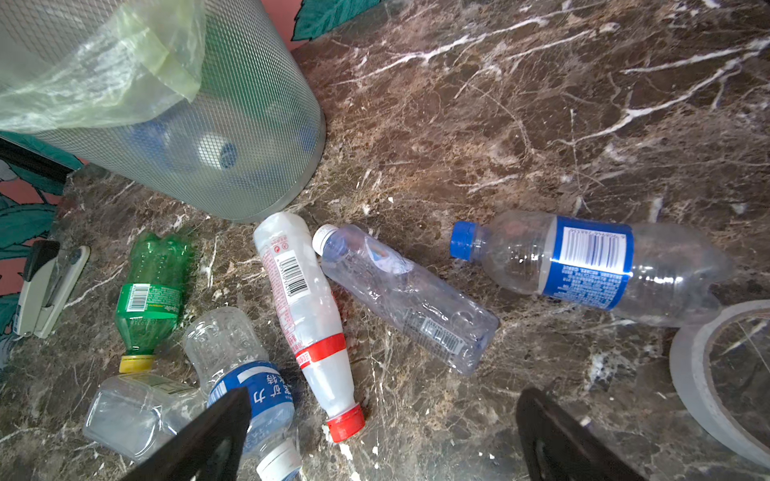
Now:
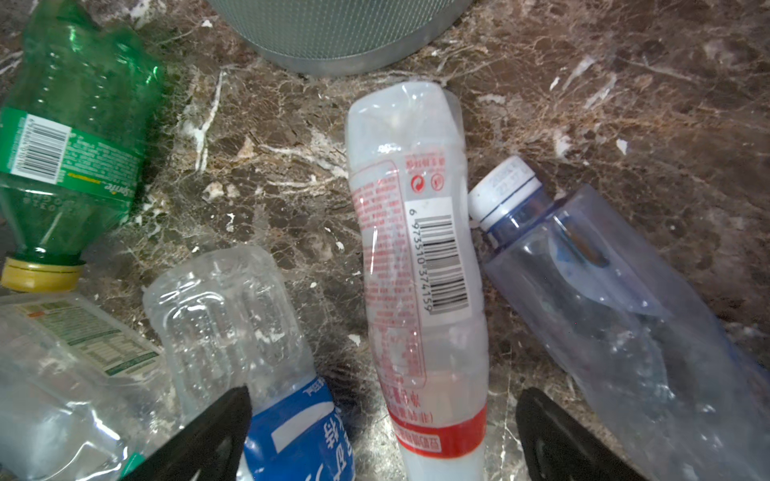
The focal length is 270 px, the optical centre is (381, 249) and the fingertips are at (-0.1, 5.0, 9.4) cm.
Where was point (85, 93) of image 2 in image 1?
[155, 267]
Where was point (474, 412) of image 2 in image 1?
[325, 336]
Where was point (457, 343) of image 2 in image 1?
[303, 304]
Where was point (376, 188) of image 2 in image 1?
[265, 257]
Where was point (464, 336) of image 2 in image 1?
[306, 300]
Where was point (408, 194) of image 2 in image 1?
[274, 254]
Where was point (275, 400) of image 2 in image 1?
[240, 365]
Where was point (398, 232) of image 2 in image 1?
[275, 270]
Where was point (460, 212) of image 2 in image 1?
[303, 254]
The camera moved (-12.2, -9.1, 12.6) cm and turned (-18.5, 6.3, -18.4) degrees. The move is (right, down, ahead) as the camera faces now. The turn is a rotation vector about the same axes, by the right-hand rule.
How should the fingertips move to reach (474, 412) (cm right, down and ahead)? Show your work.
Same point in image 1: (325, 336)
Lens distortion: small
With the camera's turn undone = (325, 336) rotated by (18.5, -6.3, 18.4) degrees = (285, 222)
Parallax in y = 222 - 412 = -190 px
Pixels from centre = 222 - 249 = -27 px
Depth = (focal length * move down - pixels from centre * move ahead) / parallax = (270 * (-9.1) - (-27) * 12.6) / (-190) = (-2457 - (-340.2)) / (-190) = -2116.8 / (-190) = 11.1 cm
Right of the camera ≈ 3.8 cm
Down from the camera ≈ 6.2 cm
From the fingertips = (right, down, depth) - fingertips = (3.8, 6.2, 11.1) - (-0.1, 5.0, 9.4) = (3.9, 1.2, 1.7) cm
If I closed now, would that point be between the fingertips? no
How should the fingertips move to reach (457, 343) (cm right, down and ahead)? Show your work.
Same point in image 1: (303, 304)
Lens distortion: small
With the camera's turn undone = (303, 304) rotated by (18.5, -6.3, 18.4) degrees = (270, 184)
Parallax in x = 270 - 457 = -187 px
Pixels from centre = 270 - 381 = -111 px
Depth = (focal length * move right - pixels from centre * move ahead) / parallax = (270 * (-12.2) - (-111) * 12.6) / (-187) = (-3294 - (-1398.6)) / (-187) = -1895.4 / (-187) = 10.1 cm
Right of the camera ≈ 2.8 cm
Down from the camera ≈ 3.3 cm
From the fingertips = (right, down, depth) - fingertips = (2.8, 3.3, 10.1) - (-0.1, 5.0, 9.4) = (2.9, -1.7, 0.7) cm
If I closed now, would that point be between the fingertips? maybe
